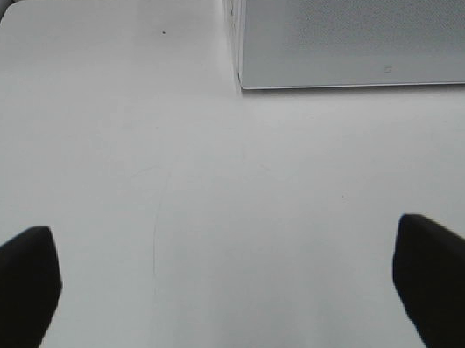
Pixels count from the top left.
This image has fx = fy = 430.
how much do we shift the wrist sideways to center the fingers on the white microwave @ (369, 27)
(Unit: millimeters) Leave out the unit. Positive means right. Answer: +160
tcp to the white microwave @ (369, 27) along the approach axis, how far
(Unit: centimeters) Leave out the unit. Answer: 39
